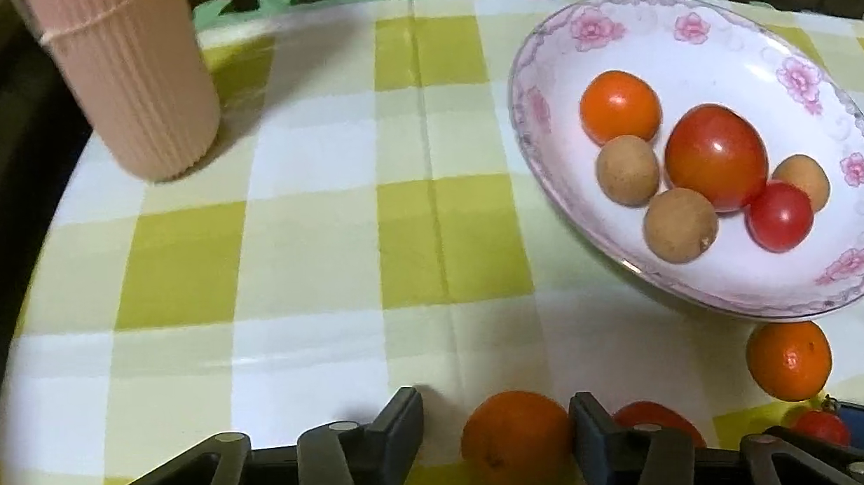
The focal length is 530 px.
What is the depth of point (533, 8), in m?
0.272
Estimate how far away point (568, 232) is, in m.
0.206
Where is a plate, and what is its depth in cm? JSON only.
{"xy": [698, 52], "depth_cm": 24.7}
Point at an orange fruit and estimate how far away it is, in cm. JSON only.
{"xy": [515, 446], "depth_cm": 14.0}
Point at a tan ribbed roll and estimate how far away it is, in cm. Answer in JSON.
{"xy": [160, 92], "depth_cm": 16.2}
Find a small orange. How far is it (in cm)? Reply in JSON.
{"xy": [787, 355], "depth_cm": 16.7}
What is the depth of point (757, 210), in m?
0.192
